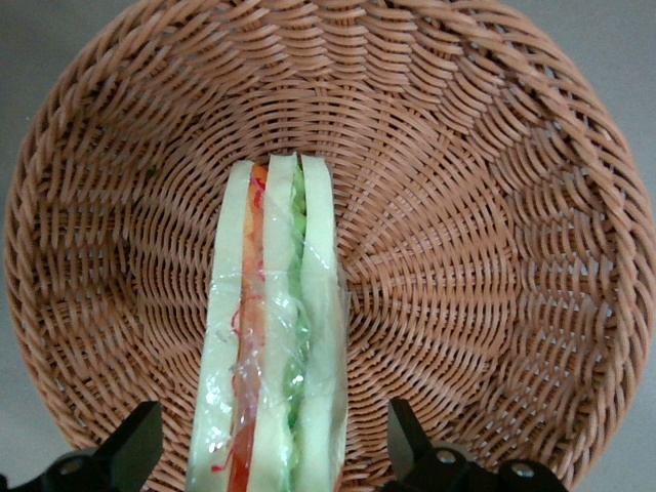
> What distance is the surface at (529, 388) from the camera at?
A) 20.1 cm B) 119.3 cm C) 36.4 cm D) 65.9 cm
A
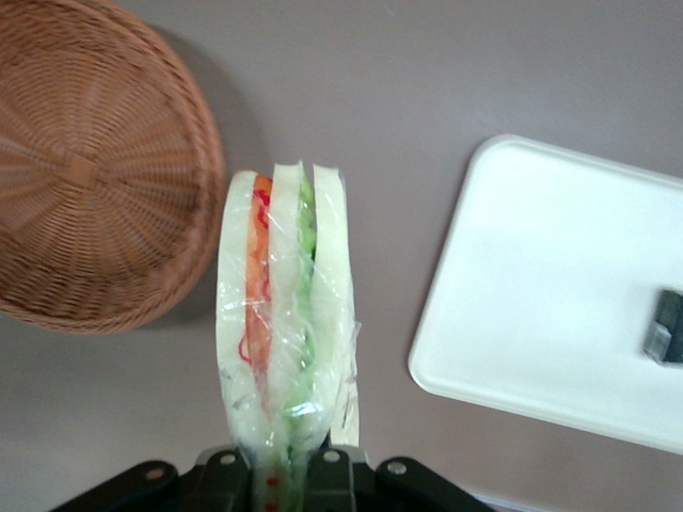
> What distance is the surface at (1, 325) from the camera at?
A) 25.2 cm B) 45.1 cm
B
